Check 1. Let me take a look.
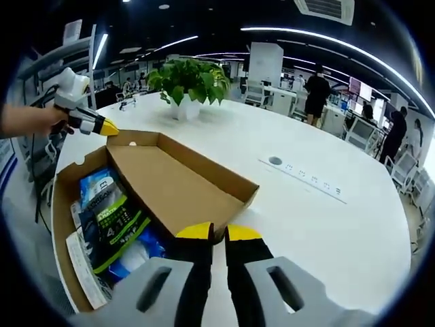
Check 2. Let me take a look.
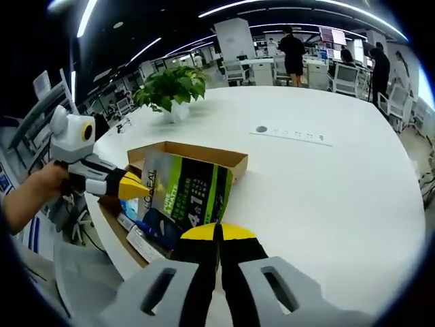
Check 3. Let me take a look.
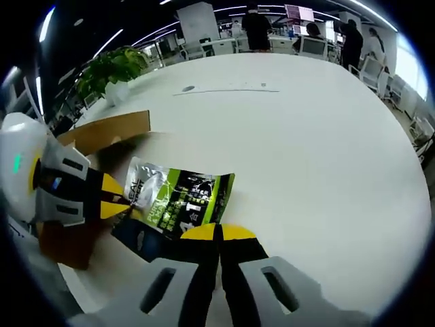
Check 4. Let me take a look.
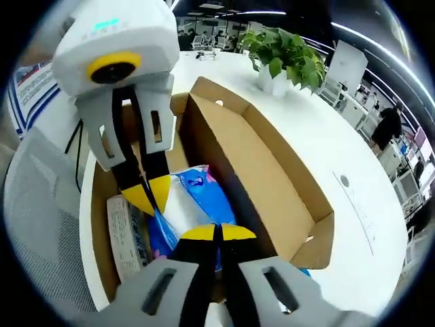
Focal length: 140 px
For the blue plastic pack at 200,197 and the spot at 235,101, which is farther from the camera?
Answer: The spot at 235,101, by depth.
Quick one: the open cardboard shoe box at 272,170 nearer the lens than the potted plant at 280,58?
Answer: Yep
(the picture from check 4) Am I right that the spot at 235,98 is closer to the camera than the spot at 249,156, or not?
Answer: Nope
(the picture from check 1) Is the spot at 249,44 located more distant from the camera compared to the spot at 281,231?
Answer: Yep
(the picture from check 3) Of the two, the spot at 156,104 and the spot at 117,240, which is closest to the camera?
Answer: That's the spot at 117,240.
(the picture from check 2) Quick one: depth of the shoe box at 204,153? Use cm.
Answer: Estimated at 39.6 centimeters.
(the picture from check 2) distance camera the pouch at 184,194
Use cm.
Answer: The pouch at 184,194 sits about 15.4 centimeters away.
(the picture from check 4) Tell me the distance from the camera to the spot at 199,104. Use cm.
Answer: Its depth is about 22.5 centimeters.
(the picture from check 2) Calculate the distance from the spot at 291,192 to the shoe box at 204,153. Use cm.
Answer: The distance is about 24.9 centimeters.
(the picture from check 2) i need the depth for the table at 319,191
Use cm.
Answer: I'd estimate 25.3 centimeters.
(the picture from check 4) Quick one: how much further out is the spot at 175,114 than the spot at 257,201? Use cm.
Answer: The spot at 175,114 is 13.3 centimeters farther back.
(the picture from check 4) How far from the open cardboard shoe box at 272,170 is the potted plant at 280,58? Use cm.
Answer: Just about 42.1 centimeters.
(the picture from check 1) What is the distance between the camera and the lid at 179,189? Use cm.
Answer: Estimated at 21.0 centimeters.
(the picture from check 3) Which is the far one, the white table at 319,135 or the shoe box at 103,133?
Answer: It would be the white table.
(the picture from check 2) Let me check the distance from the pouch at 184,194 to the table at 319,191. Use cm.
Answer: Roughly 28.1 centimeters in a straight line.
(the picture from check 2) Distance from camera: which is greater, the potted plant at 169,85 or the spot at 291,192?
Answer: The more distant is the potted plant at 169,85.
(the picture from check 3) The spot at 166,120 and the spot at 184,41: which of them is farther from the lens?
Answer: The more distant is the spot at 184,41.
